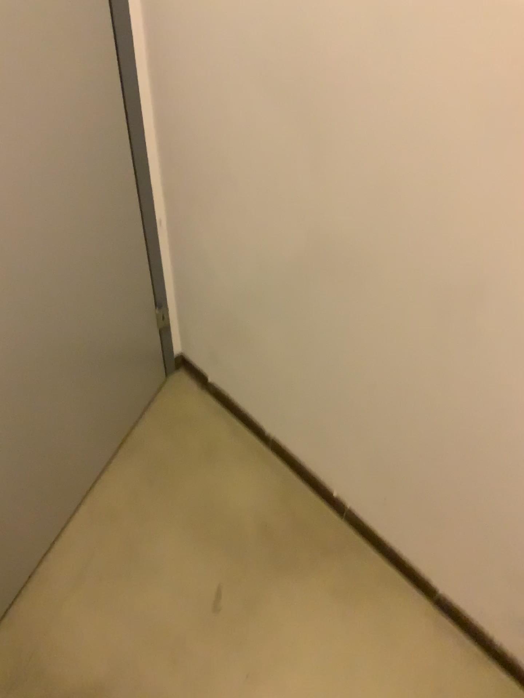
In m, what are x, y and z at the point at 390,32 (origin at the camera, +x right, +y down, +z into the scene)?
(0.15, -0.36, 0.68)

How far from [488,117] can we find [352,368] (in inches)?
20.8

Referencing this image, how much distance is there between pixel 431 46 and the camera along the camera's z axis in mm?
648

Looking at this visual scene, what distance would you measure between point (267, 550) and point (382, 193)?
0.86 metres

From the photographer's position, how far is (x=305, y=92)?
2.68 feet

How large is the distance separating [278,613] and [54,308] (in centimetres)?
77

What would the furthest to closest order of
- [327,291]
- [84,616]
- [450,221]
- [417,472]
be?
[84,616] → [417,472] → [327,291] → [450,221]

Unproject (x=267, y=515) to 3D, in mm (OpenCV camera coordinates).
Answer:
(15, 409, 1373)

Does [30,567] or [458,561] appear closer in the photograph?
[458,561]

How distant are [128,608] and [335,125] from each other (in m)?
1.03

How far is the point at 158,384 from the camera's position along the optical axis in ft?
5.34

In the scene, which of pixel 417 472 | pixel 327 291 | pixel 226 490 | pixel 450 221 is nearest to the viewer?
pixel 450 221

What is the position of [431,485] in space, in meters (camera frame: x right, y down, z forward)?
(0.31, 0.26, 1.07)

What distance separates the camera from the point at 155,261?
1.39 meters

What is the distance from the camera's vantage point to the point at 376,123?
0.75m

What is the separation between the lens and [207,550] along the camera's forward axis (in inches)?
51.7

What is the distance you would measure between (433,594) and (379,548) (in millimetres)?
143

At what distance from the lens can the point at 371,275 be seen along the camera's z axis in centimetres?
90

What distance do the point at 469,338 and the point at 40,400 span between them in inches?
30.4

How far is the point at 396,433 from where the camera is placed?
42.0 inches

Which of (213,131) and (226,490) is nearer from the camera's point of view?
(213,131)

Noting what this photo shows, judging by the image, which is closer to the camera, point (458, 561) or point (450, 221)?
point (450, 221)

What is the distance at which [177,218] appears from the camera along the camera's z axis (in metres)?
1.26
